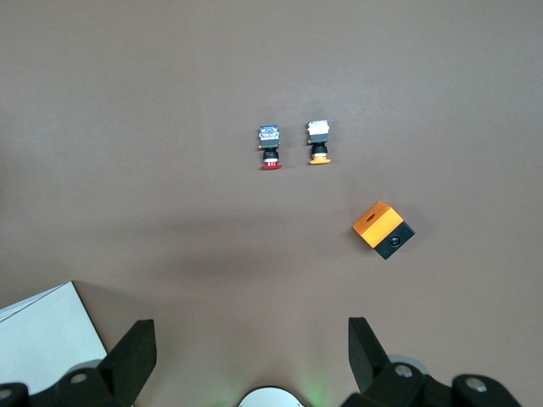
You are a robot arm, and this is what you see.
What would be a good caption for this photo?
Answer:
A gripper hovers over a few small, colourful parts on a plain surface.
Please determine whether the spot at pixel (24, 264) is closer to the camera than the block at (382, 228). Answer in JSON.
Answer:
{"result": false}
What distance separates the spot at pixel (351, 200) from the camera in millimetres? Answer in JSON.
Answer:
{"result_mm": 637}
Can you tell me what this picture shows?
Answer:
A camera looks past two black gripper fingers at a plain grey-brown surface with two small grey and black connector-like parts, one with a red end and one with a yellow end, an orange and black block, and white objects along the bottom edge.
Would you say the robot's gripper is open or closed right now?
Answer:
It's open
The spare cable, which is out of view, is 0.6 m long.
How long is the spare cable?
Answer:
0.6 m
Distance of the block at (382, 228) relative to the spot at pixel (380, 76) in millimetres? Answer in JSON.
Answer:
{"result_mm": 278}
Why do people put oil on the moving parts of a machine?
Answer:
Oil cuts down friction, so the parts move smoothly and wear out more slowly.
